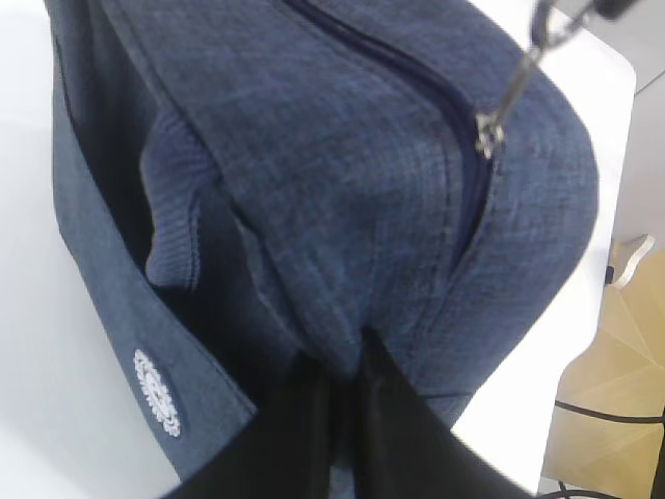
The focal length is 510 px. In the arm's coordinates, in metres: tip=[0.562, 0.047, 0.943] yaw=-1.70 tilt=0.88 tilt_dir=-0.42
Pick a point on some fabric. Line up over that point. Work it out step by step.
Fabric: at (260, 186)
Going straight down, the gripper lands at: (225, 433)
Gap right in the image ≈ -0.028 m (as if seen from straight overhead; perspective puts the point's pixel right of the landing spot)
Gap up in the image ≈ 0.025 m
Image right, in the arm's axes = (cos(yaw), sin(yaw)) = (cos(-1.70), sin(-1.70)) = (-0.129, -0.992)
Image up, in the arm's axes = (-sin(yaw), cos(yaw)) = (0.992, -0.129)
Move = gap right · image right + gap up · image up = -0.028 · (-0.129, -0.992) + 0.025 · (0.992, -0.129) = (0.028, 0.025) m
Goal = tip + move = (0.562, 0.047) + (0.028, 0.025) = (0.590, 0.072) m
Length of the move = √(0.028² + 0.025²) = 0.038 m
Lined up before moving (within 0.02 m)? 0.038 ≥ 0.02, so no
